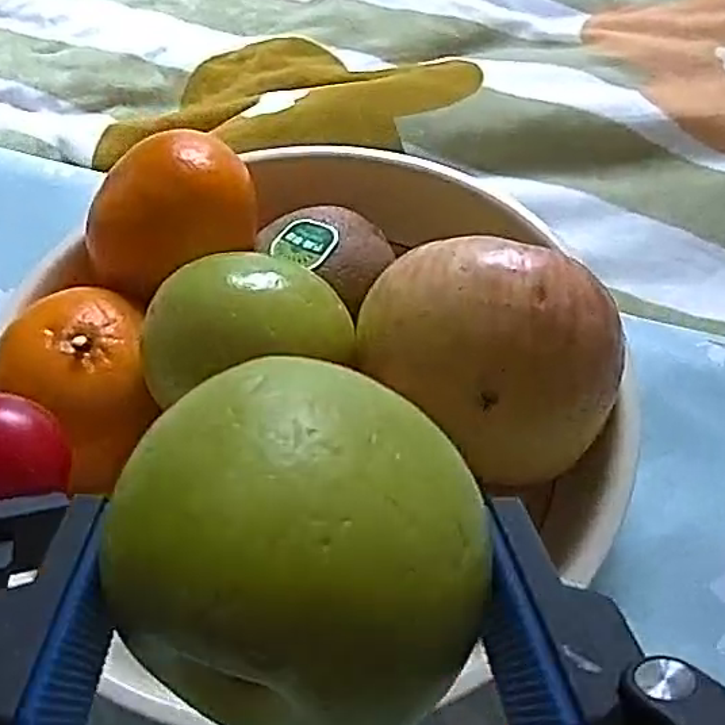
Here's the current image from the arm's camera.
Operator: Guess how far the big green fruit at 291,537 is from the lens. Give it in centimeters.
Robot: 8.7 centimeters
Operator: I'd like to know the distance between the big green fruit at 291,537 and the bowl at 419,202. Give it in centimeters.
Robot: 21.0 centimeters
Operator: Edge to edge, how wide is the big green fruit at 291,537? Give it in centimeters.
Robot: 4.8 centimeters
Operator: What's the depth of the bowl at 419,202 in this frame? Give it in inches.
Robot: 11.1 inches
